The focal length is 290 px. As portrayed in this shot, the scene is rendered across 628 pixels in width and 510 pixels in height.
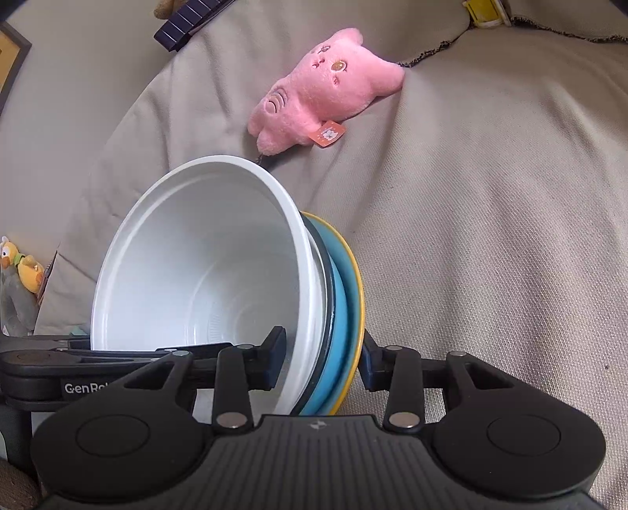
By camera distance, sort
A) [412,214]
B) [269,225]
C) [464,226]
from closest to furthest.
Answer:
[269,225], [464,226], [412,214]

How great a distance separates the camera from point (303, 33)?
36.5 cm

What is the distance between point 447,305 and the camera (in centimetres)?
15.0

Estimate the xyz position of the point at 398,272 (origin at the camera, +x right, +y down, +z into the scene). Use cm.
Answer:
(5.2, 0.5, 18.5)

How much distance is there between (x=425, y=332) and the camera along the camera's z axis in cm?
15.2

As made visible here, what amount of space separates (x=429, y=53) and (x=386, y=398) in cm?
45.1

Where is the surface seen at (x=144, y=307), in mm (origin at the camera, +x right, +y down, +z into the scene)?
(-101, 25, 147)

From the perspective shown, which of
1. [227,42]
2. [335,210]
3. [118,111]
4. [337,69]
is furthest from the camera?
[118,111]

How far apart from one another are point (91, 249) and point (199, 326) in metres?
0.578

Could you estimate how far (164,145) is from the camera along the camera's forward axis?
0.437 m

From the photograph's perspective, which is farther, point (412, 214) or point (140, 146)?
point (140, 146)

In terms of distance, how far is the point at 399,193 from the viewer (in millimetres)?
213

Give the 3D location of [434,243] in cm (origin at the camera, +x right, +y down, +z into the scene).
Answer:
(7.4, -1.4, 17.8)

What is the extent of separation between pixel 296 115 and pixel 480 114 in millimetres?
246

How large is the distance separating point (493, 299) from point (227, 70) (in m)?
0.485

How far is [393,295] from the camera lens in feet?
0.587

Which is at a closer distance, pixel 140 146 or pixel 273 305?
pixel 273 305

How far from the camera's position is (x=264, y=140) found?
0.401 m

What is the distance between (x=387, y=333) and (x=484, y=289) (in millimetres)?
62

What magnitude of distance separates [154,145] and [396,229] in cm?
45.8

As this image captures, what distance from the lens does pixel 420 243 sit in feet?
0.604

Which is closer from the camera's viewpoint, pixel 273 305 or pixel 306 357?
pixel 306 357

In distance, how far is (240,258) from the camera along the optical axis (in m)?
0.160
